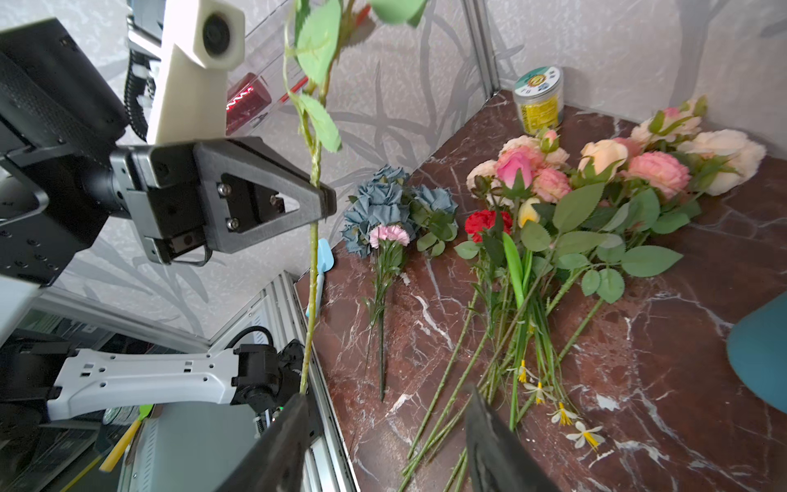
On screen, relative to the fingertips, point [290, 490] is lower.
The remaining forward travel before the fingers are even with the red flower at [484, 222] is 13.5 inches.
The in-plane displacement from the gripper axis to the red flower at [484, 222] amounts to 6.1 inches to the right and 2.8 inches down.
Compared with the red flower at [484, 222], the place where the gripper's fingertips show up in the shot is lower.
